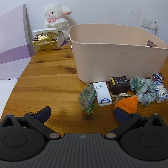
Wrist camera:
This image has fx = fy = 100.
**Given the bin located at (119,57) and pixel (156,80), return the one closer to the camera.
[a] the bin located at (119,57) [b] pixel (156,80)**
a

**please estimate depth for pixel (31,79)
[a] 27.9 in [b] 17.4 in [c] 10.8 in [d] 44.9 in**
c

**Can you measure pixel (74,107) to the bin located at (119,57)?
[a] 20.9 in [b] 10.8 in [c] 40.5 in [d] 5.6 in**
d

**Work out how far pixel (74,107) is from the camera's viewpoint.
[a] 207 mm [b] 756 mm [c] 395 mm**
a

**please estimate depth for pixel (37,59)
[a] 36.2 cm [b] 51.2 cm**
a

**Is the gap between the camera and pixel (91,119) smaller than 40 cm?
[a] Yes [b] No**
a

